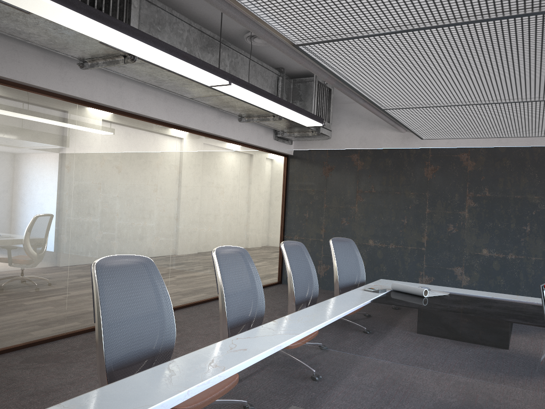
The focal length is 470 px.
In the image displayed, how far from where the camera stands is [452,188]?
7.51m

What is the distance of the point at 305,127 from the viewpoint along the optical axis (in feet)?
23.5

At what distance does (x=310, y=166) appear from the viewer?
8.73 metres

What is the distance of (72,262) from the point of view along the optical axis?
487cm

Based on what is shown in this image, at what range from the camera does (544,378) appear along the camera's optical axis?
211 cm

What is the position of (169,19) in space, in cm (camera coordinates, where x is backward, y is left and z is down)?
(-443, 97, -174)

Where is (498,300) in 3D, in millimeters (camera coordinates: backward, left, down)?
(-4071, -1953, 824)

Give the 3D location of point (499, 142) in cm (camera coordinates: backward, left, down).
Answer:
(-721, -347, -94)

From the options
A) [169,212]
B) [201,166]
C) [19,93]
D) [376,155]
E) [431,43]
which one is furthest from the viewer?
[376,155]

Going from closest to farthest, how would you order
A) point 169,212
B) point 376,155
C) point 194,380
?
1. point 194,380
2. point 169,212
3. point 376,155

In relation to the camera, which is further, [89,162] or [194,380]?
[89,162]

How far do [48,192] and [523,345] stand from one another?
4.18 meters

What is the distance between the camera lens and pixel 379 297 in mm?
3880

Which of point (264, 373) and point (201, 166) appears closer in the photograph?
point (264, 373)

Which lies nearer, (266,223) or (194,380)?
(194,380)

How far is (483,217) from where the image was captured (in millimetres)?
7286

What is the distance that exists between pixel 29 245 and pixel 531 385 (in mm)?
4191

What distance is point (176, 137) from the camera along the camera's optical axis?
620cm

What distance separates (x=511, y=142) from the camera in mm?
7133

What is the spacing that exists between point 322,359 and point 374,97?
2.11 meters

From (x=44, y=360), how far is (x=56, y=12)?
2991mm

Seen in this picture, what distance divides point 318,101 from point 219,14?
232 cm

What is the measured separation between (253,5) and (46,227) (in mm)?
3487
